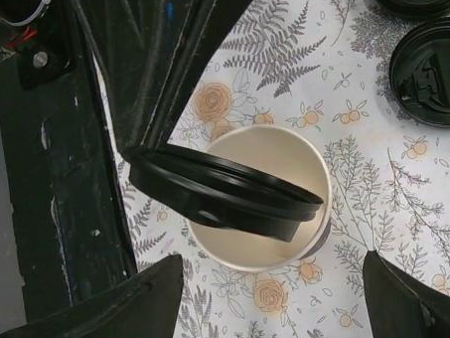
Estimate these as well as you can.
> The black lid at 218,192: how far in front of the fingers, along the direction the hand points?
About 11 mm, forward only.
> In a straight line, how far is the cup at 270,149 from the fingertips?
Roughly 121 mm.
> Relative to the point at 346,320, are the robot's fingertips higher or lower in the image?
In the image, the robot's fingertips appear higher than the point at 346,320.
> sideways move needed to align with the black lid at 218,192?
Approximately 19 mm to the left.
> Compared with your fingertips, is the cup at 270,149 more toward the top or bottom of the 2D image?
The cup at 270,149 is closer to the top edge than the fingertips.
